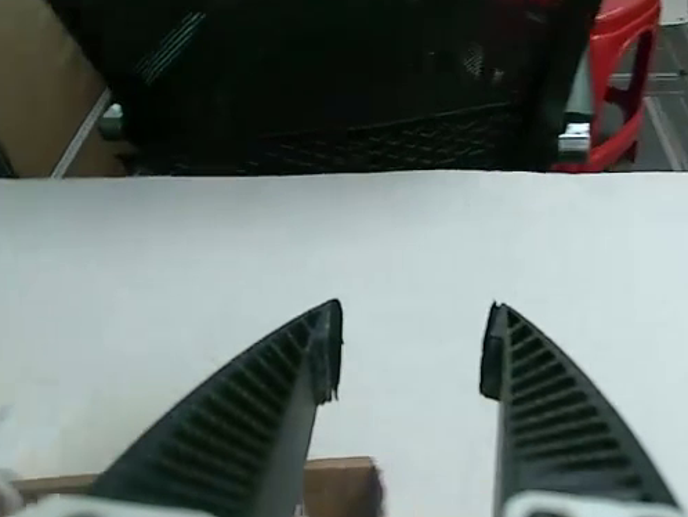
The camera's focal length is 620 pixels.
* **sensor-to-box located at (343, 514) distance (centimeters):** 26
* **the spot at (39, 332) camera distance (centimeters):** 36
* **the box located at (343, 514) distance from the spot at (39, 332) (centimeters):** 21
